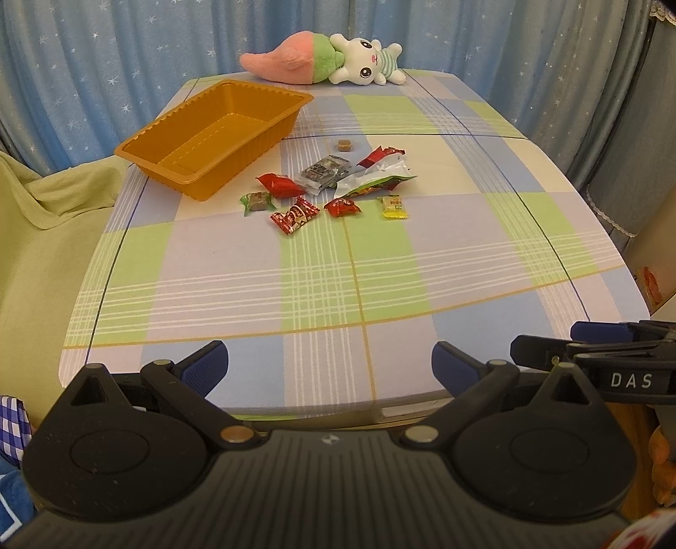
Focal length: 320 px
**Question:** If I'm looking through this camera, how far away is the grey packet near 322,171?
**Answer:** 407 mm

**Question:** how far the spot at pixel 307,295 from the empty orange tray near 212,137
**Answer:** 365 mm

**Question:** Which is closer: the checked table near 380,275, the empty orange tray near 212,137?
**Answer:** the checked table

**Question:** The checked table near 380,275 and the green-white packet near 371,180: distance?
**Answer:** 133 mm

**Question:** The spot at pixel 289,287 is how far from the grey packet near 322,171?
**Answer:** 174 mm

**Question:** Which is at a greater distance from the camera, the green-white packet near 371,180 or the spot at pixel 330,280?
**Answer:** the green-white packet near 371,180

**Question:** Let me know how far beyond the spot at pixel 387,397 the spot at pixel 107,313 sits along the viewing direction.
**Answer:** 38 mm

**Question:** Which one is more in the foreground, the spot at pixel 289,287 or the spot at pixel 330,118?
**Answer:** the spot at pixel 289,287

